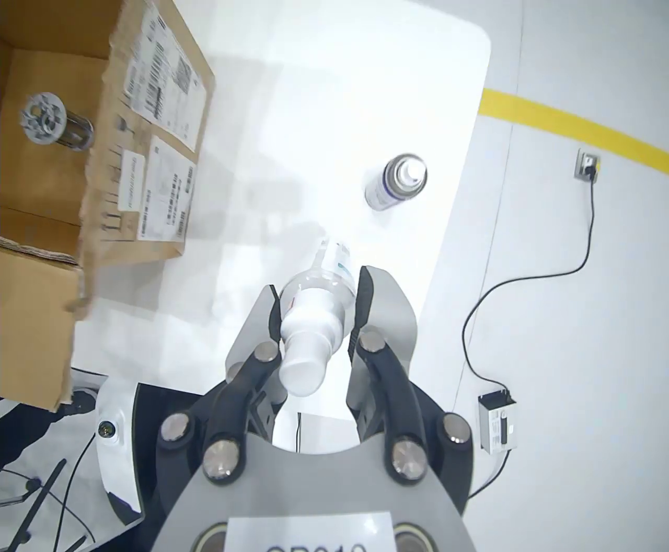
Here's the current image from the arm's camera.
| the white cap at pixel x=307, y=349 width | 0.6 in |
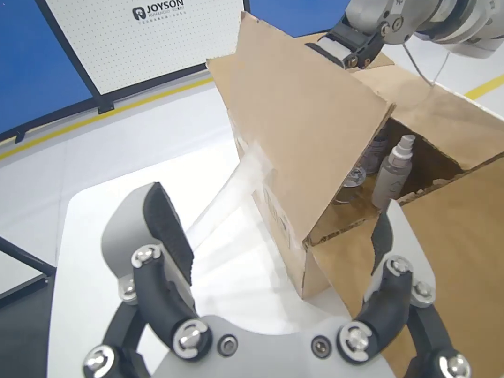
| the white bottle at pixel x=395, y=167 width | 1.5 in |
